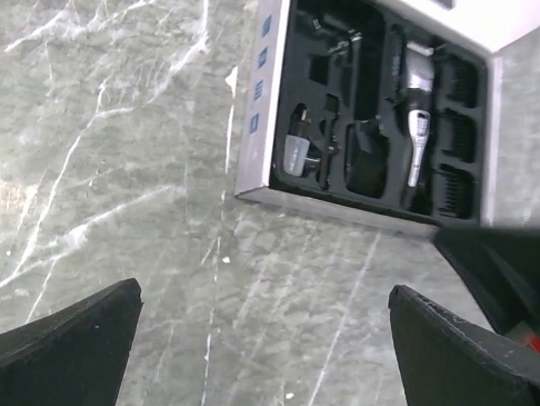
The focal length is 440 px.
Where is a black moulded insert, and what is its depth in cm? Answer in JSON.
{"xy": [347, 43], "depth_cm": 43.6}
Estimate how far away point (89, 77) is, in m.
0.33
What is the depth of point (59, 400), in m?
0.10
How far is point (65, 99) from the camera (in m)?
0.33
